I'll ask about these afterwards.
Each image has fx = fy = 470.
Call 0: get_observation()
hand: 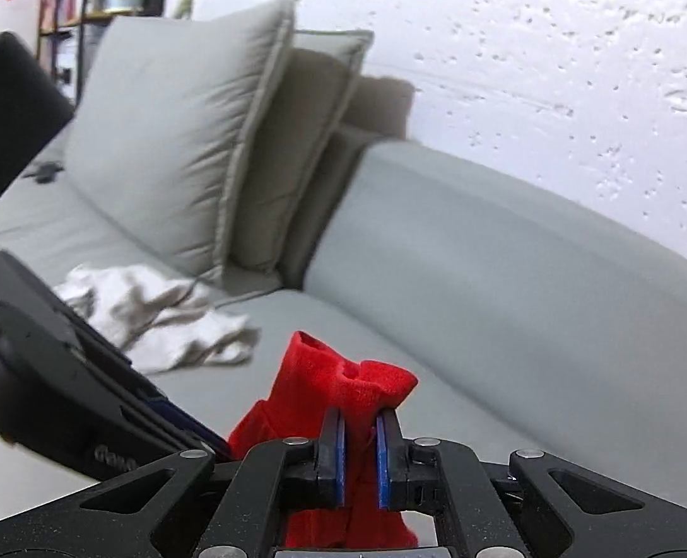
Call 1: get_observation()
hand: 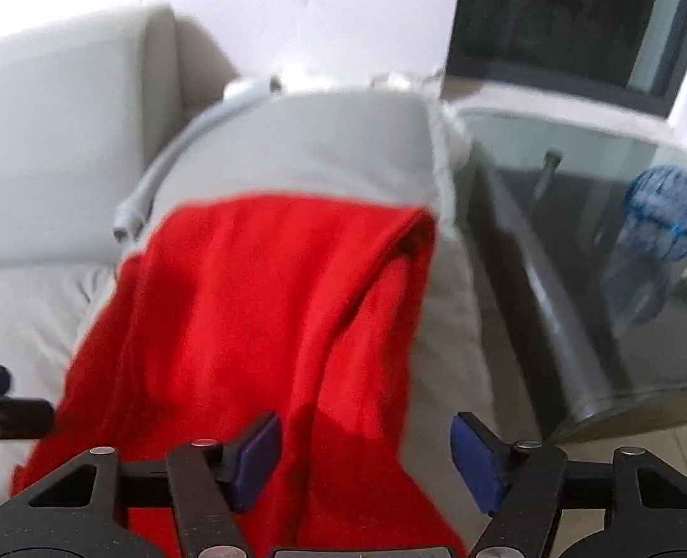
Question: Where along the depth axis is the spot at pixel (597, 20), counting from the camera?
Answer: 540 mm, roughly.

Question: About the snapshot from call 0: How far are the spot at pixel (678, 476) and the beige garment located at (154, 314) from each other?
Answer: Around 664 mm.

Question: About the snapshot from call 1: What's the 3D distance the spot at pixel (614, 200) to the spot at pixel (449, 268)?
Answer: Looks like 299 mm.

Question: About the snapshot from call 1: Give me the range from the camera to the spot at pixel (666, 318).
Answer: It's roughly 347 mm from the lens.

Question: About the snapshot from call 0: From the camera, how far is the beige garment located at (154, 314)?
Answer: 569 mm from the camera.

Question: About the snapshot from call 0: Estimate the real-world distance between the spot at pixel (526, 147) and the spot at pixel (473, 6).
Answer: Approximately 252 mm.

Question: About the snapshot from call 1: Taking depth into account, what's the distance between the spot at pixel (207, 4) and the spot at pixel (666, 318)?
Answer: The distance is about 576 mm.

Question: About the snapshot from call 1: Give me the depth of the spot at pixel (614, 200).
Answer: I'd estimate 470 mm.

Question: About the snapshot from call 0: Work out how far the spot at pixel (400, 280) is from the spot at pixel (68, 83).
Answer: 1599 mm

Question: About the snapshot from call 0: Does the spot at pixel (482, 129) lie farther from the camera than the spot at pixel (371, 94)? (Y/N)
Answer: N

